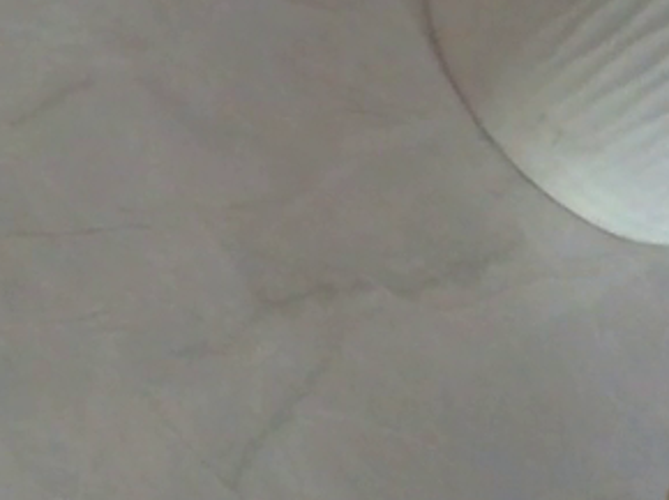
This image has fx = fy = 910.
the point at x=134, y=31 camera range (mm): 361
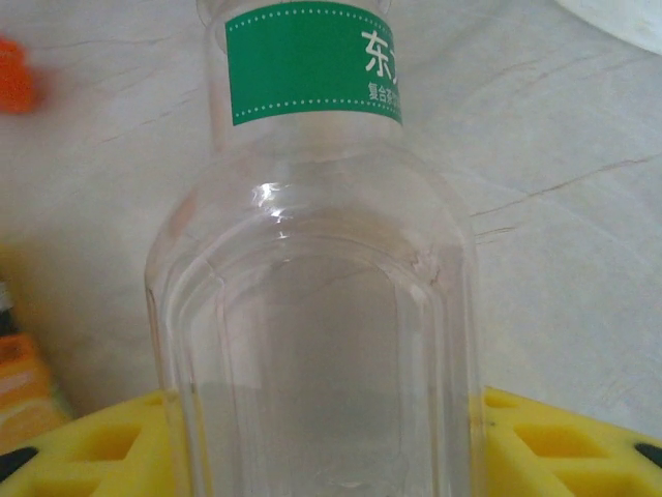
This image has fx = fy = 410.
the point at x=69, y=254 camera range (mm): 135
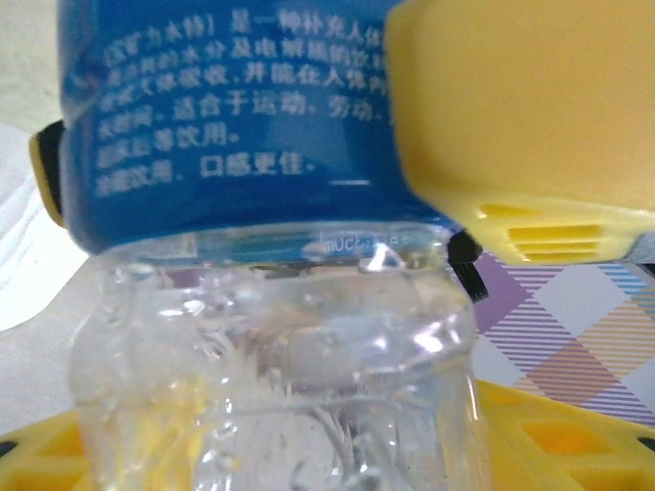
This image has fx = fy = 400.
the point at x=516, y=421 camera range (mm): 66
